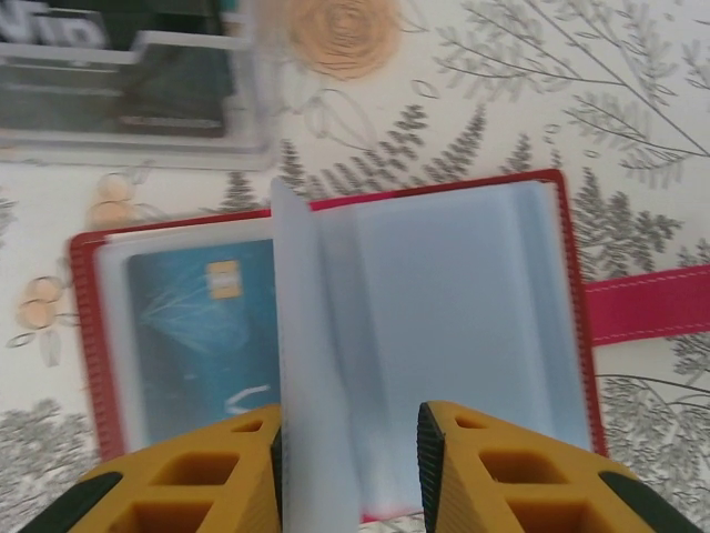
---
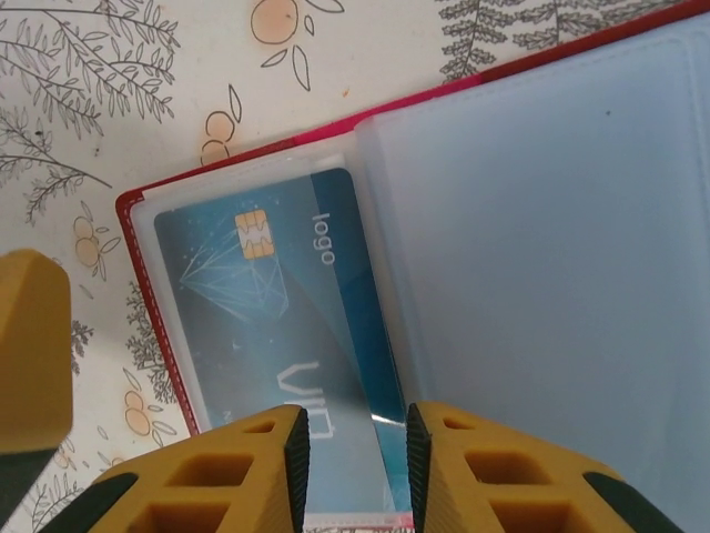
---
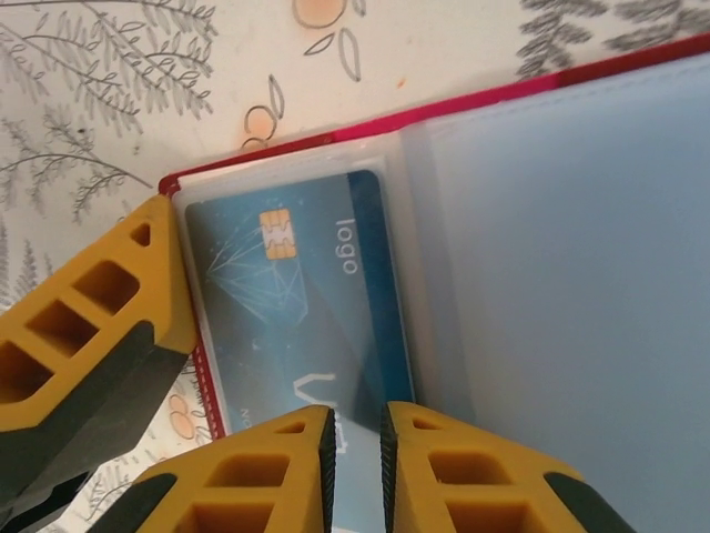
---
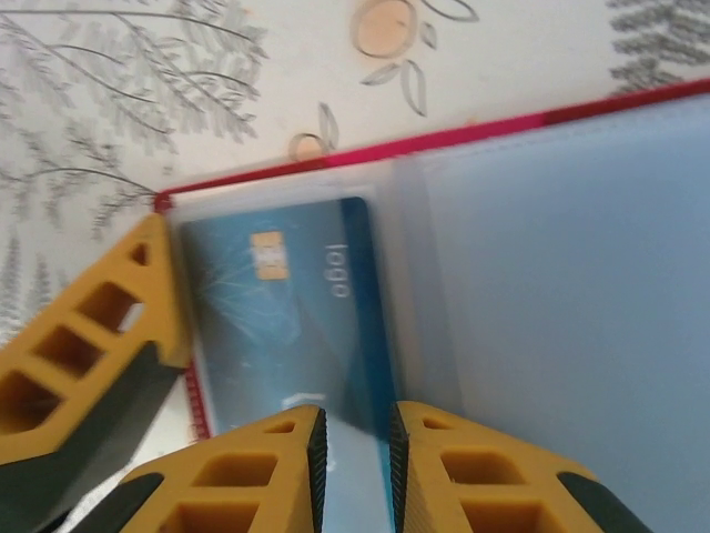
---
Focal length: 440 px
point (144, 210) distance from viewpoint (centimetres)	13
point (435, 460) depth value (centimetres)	7
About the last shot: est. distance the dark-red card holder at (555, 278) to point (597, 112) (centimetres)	3
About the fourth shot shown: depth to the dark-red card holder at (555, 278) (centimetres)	8
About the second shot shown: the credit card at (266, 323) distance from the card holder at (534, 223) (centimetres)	7
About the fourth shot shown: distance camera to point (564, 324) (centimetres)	8
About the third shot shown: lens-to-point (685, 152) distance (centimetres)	7
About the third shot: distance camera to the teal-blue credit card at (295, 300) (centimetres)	10
